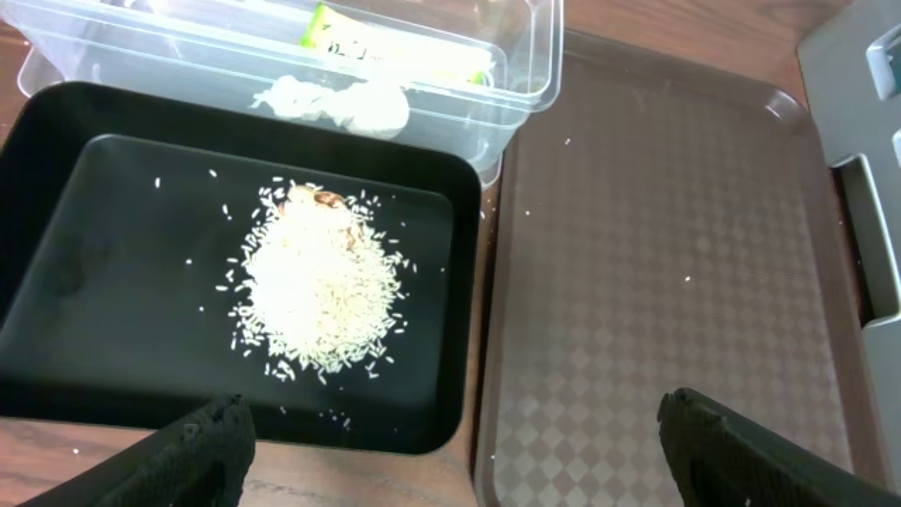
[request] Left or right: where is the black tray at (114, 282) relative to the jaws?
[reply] left
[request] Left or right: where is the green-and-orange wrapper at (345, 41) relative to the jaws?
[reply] left
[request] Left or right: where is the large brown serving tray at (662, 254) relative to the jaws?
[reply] right
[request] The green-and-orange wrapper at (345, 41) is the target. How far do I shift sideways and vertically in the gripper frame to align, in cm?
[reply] 8.3 left, then 6.5 up
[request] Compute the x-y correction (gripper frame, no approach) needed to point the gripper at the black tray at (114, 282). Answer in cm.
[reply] 20.5 left, then 6.4 down
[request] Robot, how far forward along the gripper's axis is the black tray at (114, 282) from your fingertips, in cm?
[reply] 16.7
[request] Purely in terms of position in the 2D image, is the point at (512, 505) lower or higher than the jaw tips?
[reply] lower
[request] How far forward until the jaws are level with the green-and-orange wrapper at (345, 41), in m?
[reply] 0.314
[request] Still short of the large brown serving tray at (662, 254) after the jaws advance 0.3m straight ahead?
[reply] no
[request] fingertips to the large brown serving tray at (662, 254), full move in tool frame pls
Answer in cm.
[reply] 16.4 right, then 8.6 down, then 25.2 forward
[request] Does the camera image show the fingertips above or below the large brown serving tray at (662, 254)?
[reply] below
